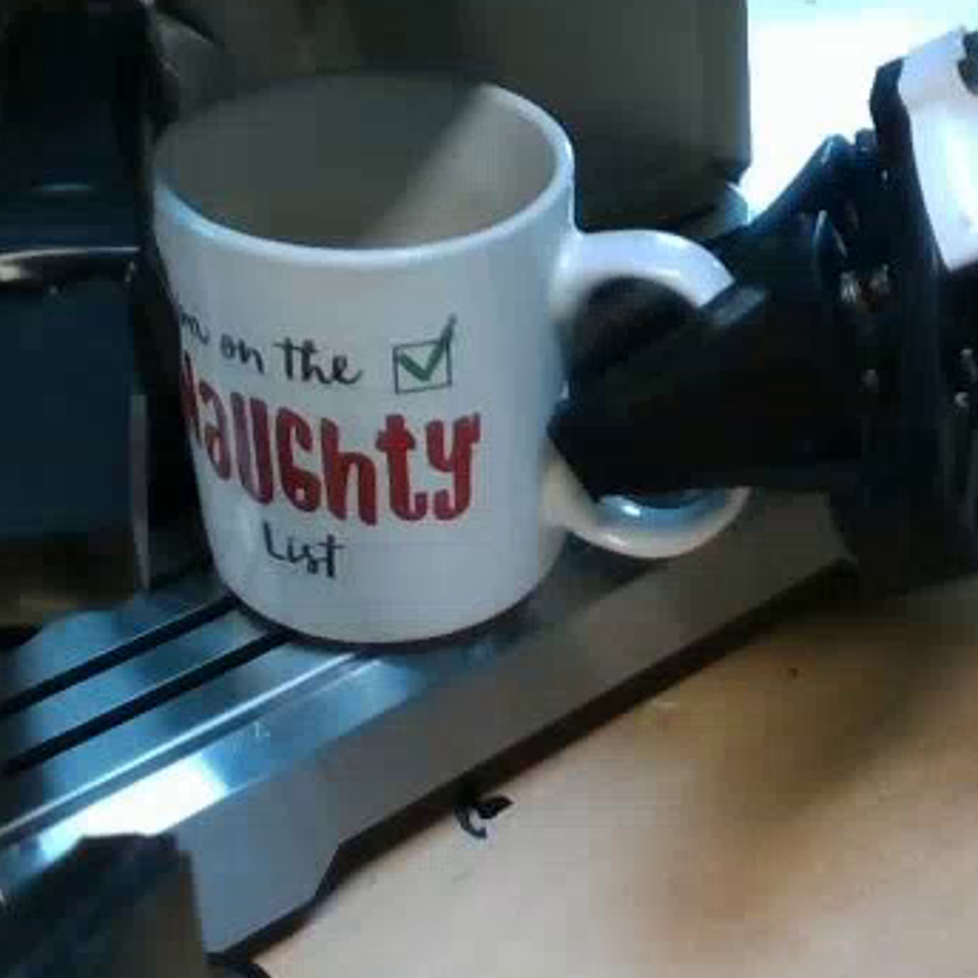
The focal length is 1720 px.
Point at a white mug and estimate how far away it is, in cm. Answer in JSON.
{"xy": [379, 260], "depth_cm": 30.4}
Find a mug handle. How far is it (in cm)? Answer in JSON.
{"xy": [638, 530], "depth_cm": 36.5}
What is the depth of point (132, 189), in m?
0.234
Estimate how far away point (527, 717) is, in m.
0.390
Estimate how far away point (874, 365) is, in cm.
29.4
